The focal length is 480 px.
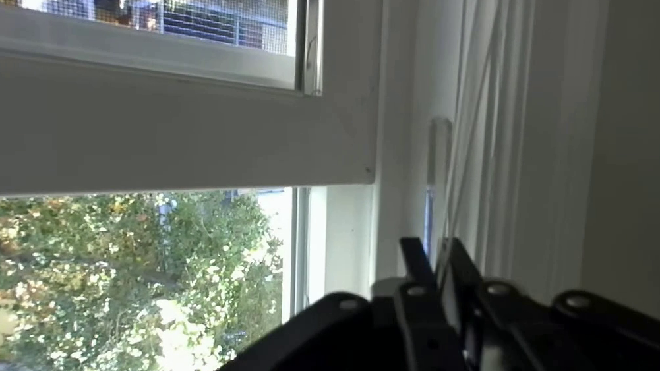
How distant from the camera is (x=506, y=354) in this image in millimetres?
103

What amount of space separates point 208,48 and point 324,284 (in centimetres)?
13.5

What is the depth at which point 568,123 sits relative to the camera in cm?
26.7

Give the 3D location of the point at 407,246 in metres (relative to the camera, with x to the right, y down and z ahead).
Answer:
(0.026, 0.020, 0.158)

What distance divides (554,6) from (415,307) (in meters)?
0.20

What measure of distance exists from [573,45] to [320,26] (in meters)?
0.14

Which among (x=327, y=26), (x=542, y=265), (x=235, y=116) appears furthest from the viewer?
(x=542, y=265)

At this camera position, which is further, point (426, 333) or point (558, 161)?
point (558, 161)

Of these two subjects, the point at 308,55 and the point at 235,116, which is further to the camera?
the point at 308,55

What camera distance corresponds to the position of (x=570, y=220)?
0.909 feet

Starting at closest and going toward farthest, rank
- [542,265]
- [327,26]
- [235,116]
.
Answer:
1. [235,116]
2. [327,26]
3. [542,265]

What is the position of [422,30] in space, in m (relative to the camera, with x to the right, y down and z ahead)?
(0.046, -0.076, 0.241)

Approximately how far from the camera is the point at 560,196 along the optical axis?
26.8 cm

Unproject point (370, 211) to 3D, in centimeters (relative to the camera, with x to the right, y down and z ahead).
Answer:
(2.1, 1.3, 24.9)

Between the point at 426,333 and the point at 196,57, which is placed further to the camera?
the point at 196,57

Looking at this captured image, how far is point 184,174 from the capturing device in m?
0.17

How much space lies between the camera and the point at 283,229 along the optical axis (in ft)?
0.92

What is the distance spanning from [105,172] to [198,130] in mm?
35

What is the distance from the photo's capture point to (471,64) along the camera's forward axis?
0.760 ft

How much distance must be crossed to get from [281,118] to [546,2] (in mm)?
148

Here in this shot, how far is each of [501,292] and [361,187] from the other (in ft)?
0.42

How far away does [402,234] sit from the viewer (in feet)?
0.83

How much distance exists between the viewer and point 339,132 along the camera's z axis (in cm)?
22.6
